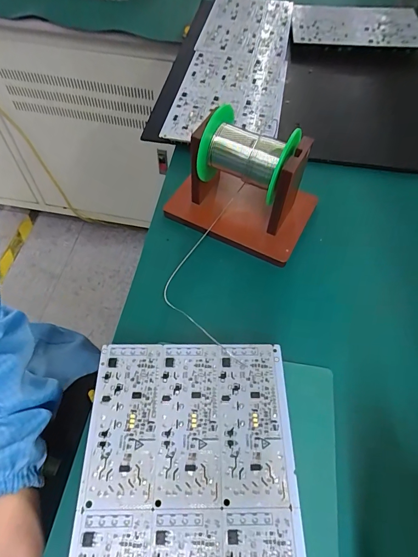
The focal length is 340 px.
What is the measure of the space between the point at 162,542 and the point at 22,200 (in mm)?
1241

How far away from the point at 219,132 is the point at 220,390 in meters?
0.219

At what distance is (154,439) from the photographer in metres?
0.230

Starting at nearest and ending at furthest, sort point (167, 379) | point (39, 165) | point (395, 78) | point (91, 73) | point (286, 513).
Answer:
point (286, 513) < point (167, 379) < point (395, 78) < point (91, 73) < point (39, 165)

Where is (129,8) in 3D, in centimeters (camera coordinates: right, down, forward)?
(-16.5, -56.1, 71.2)

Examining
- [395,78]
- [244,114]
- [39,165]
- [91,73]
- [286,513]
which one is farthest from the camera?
[39,165]

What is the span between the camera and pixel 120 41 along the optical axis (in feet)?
2.150

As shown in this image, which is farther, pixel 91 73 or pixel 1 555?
pixel 91 73

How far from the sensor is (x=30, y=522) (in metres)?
0.271

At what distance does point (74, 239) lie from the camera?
1.244m

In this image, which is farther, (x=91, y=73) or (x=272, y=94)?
(x=91, y=73)

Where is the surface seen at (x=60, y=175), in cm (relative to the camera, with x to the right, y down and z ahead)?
(-43.2, -30.1, 99.7)

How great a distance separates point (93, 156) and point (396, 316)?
85.9 centimetres

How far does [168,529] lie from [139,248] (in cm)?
108.5

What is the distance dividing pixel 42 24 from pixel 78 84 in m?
0.134

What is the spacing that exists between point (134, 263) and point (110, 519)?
1032 millimetres

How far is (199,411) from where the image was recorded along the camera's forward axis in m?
0.239

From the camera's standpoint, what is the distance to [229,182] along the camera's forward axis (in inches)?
14.36

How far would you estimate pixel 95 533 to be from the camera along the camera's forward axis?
0.202 metres

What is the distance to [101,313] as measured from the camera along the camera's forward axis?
1.150 m

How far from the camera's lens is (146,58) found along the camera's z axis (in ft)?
2.304

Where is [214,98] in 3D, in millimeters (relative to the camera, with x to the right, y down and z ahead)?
(7, -231, 439)
